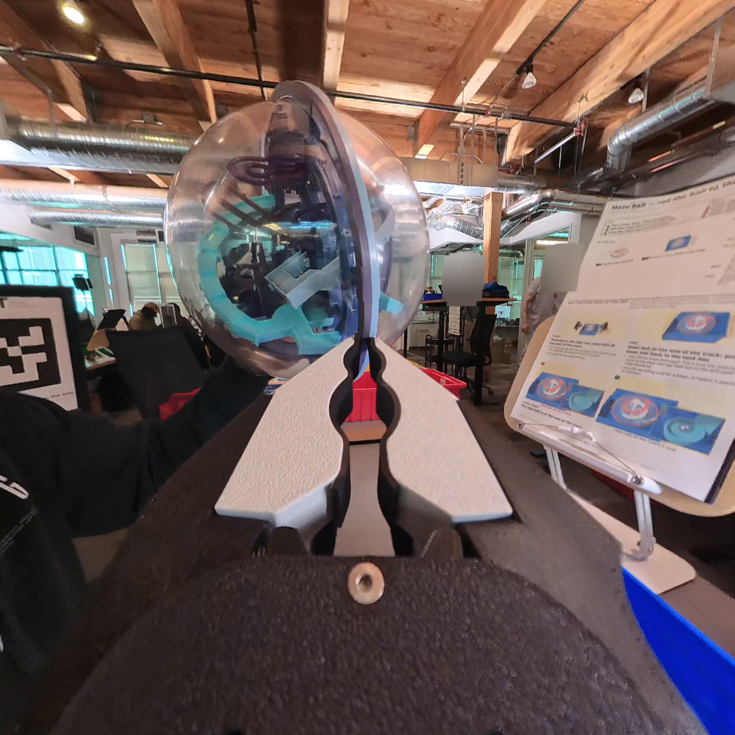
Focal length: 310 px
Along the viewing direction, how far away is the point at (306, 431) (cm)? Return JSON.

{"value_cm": 8.3}

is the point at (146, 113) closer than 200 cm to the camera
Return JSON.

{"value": false}

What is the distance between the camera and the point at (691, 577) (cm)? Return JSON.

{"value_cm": 42.7}

